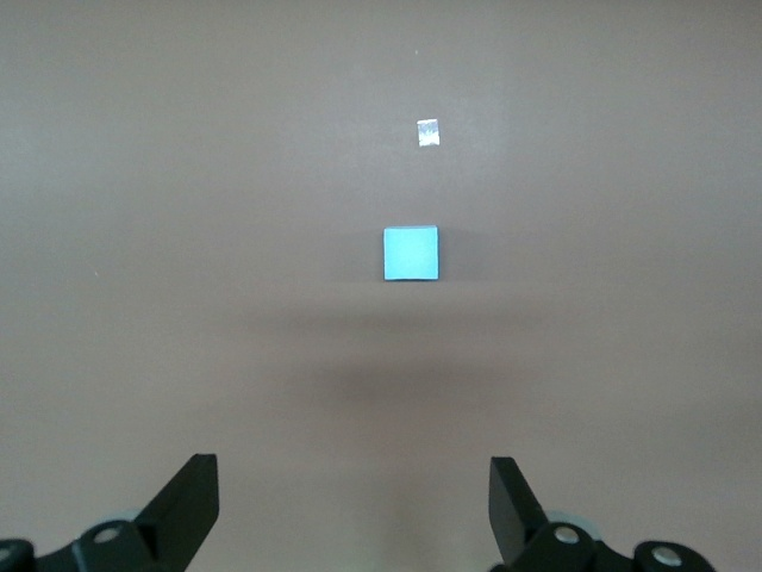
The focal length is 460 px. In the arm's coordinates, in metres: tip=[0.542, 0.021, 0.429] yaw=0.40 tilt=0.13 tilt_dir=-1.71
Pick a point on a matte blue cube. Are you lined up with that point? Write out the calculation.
Matte blue cube: pixel (411, 247)
Where the gripper would land: (398, 277)
Offset right in the picture ≈ 0.016 m
Offset up in the picture ≈ 0.035 m
Picture right, in the arm's axes = (cos(yaw), sin(yaw)) = (cos(0.40), sin(0.40)) = (0.921, 0.389)
Picture up, in the arm's axes = (-sin(yaw), cos(yaw)) = (-0.389, 0.921)
Move = offset right × picture right + offset up × picture up = 0.016 × (0.921, 0.389) + 0.035 × (-0.389, 0.921) = (0.001, 0.038) m
Goal = tip + move = (0.542, 0.021) + (0.001, 0.038) = (0.543, 0.059) m
Length of the move = √(0.001² + 0.038²) = 0.038 m
Lined up (within 0.02 m)? 0.038 ≥ 0.02, so no
